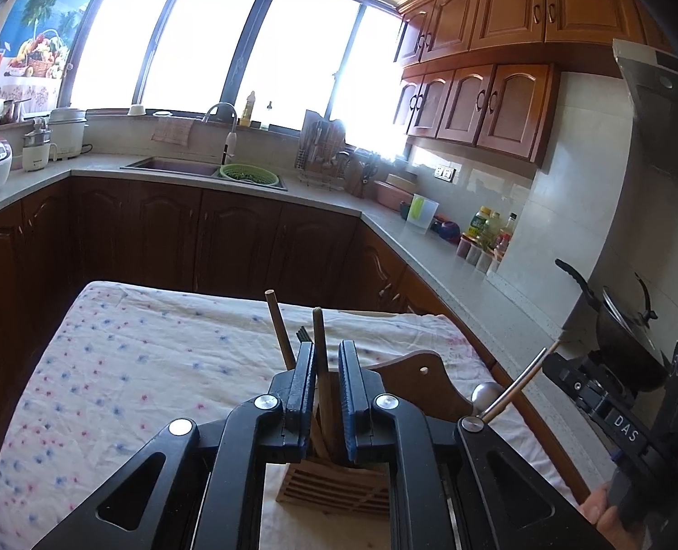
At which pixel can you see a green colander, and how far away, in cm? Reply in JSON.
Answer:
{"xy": [248, 174], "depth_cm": 124.5}

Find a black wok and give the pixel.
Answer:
(627, 325)

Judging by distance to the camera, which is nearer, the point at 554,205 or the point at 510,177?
the point at 554,205

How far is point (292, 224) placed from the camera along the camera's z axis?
118.8 centimetres

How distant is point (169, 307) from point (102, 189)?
3.177 ft

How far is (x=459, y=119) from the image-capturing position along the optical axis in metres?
1.03

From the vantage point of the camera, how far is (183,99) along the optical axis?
4.325 feet

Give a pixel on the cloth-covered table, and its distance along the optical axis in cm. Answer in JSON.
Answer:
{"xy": [133, 365], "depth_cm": 27.0}

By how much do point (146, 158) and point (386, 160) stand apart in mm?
1438

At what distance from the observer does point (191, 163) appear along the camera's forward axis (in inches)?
49.57

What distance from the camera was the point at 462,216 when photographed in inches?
53.00

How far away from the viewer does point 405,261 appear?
2.929 ft

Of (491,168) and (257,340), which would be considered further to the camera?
(491,168)

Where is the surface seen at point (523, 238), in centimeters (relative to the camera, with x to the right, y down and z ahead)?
(61.5, -12.1, 78.2)

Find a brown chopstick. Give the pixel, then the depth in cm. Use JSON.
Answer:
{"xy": [319, 343], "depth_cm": 12.7}

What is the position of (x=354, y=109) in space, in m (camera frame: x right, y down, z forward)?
(0.121, -1.119, 1.665)

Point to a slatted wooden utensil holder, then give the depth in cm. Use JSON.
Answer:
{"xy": [337, 484], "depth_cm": 16.4}

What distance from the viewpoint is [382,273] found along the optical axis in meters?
1.01

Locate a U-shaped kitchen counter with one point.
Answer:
[427,252]

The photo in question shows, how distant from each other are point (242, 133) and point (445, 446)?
1668mm

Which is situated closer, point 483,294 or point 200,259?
point 483,294

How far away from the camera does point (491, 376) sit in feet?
1.60

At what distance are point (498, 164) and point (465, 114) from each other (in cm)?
27.2
